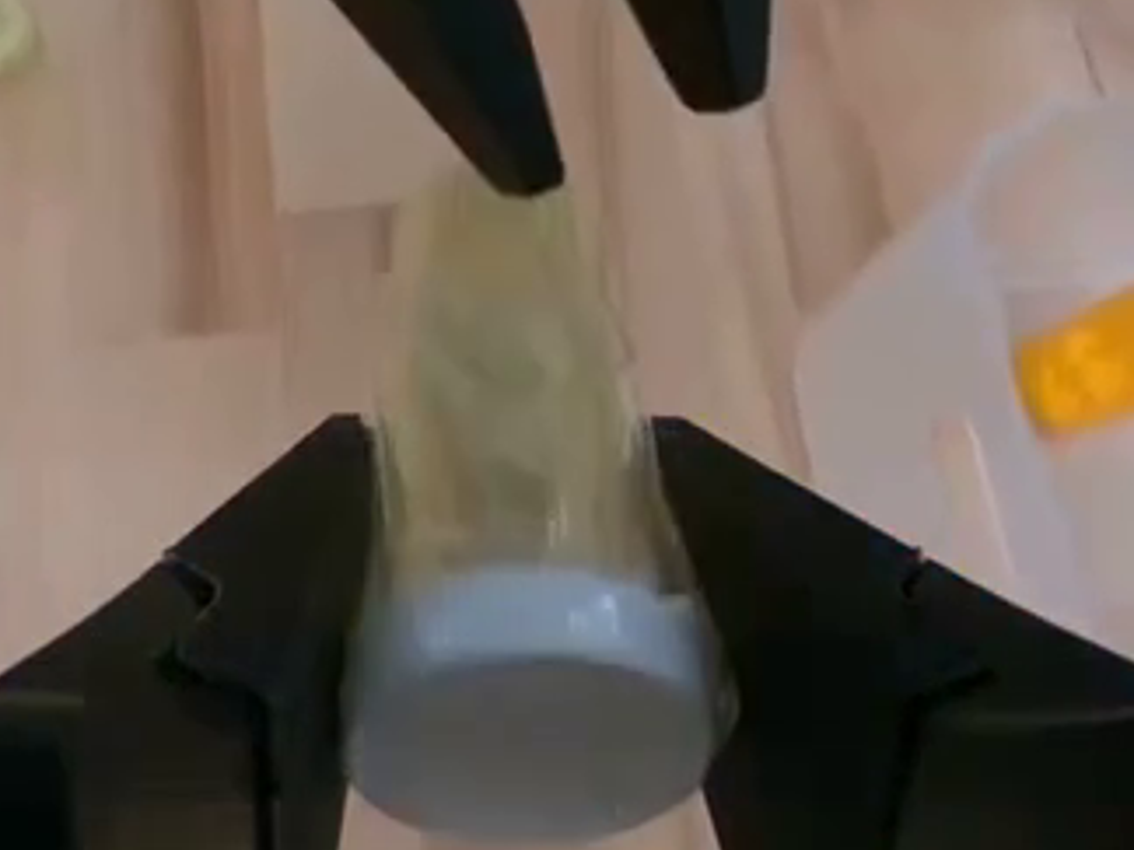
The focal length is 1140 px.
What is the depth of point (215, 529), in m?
0.079
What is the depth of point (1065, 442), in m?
0.244
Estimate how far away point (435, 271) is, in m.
0.111
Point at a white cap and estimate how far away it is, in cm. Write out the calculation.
Pixel: (533, 690)
Endpoints: (351, 703), (715, 703)
Size in pixels = 715 - 351 = 364 px
Actual size: about 2.3 cm
Distance = focal length * actual size / size in pixels = 1140 * 2.3 / 364 = 7.2 cm
